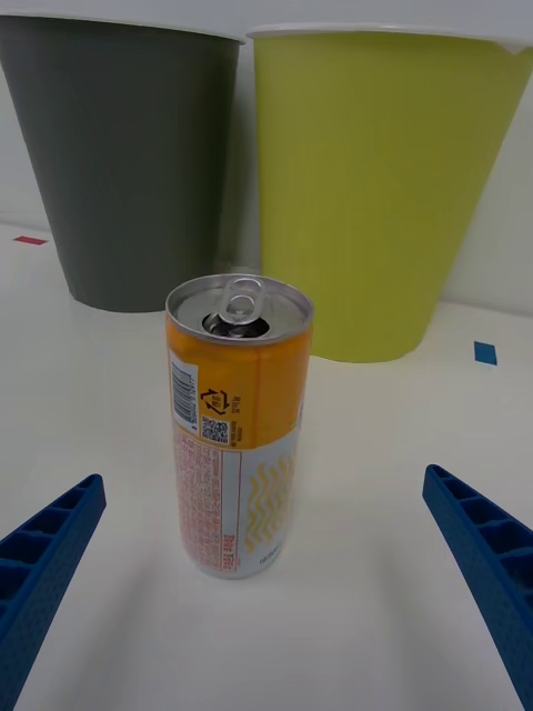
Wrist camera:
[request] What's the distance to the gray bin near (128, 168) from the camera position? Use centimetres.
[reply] It's about 34.3 centimetres away.
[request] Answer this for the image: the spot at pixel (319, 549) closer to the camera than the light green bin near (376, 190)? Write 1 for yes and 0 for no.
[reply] 1
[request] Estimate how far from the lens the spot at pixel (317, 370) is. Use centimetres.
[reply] It's about 36.0 centimetres away.
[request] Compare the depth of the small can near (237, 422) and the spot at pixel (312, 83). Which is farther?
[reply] The spot at pixel (312, 83) is more distant.
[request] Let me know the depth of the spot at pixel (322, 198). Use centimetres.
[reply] About 29.9 centimetres.
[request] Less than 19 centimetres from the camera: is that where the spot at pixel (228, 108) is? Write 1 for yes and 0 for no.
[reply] 0
